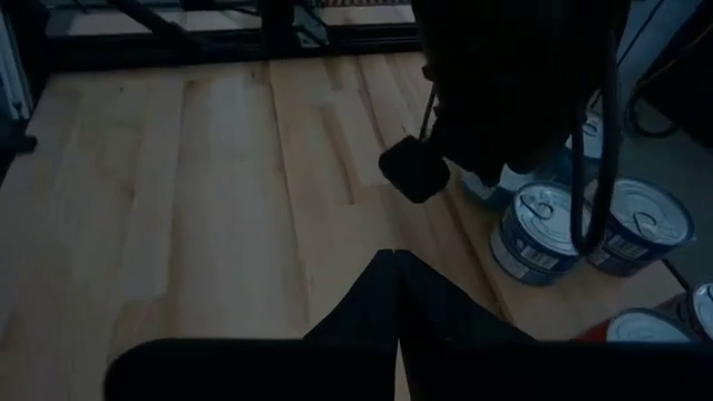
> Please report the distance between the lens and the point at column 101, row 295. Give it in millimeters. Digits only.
359
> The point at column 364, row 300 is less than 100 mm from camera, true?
yes
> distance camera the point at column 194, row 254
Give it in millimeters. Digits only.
396
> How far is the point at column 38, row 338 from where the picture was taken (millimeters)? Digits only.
331
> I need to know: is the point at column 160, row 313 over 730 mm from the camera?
no
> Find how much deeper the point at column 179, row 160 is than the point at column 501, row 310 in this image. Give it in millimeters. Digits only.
95
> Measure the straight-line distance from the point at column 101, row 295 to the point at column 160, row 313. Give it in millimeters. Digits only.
65
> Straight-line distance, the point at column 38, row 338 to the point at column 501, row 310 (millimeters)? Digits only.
450
